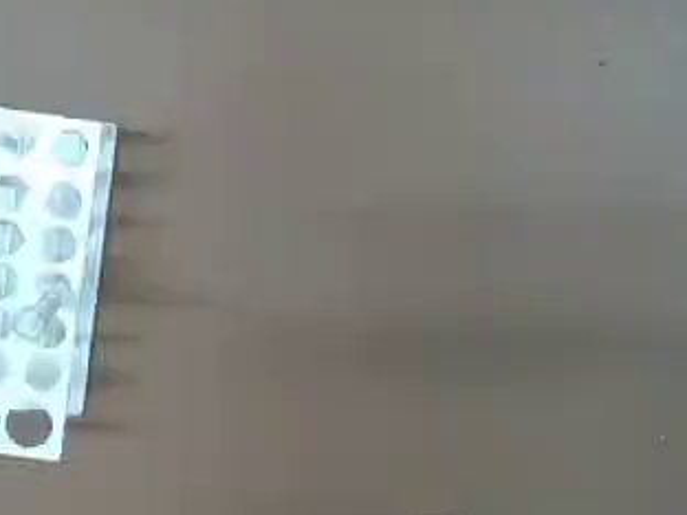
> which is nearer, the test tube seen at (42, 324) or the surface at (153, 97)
The test tube seen at (42, 324)
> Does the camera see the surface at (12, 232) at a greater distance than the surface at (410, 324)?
No
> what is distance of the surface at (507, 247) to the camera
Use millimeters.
Approximately 660 mm
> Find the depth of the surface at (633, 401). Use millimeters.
Approximately 694 mm
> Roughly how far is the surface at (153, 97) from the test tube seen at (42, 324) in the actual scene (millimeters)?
Approximately 186 mm
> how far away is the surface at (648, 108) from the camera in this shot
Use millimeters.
Approximately 659 mm
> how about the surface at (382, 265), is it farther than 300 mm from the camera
Yes
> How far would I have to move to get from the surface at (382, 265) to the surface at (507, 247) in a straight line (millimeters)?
Approximately 94 mm
